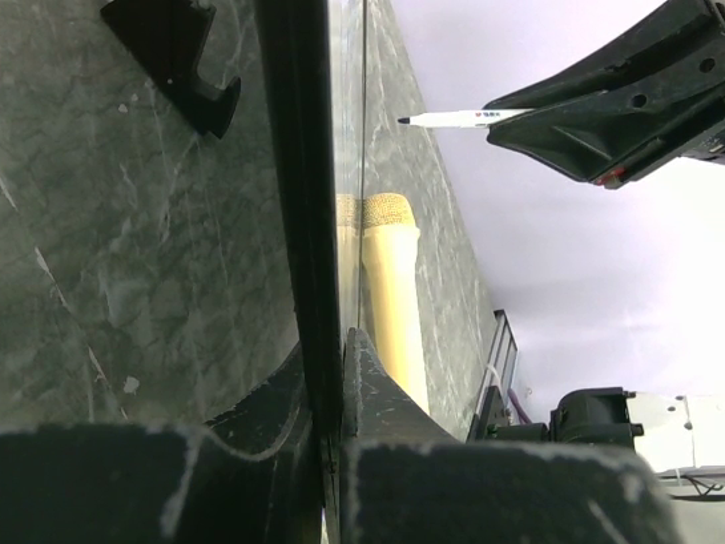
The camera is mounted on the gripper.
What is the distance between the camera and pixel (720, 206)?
around 679 mm
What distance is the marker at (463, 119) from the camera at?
around 295 mm
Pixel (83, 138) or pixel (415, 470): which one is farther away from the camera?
pixel (83, 138)
